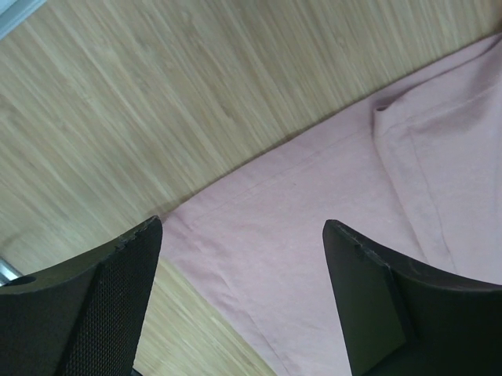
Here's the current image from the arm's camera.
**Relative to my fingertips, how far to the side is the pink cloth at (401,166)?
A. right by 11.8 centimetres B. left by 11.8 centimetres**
A.

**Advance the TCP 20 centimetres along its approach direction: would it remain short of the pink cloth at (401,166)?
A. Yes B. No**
B.

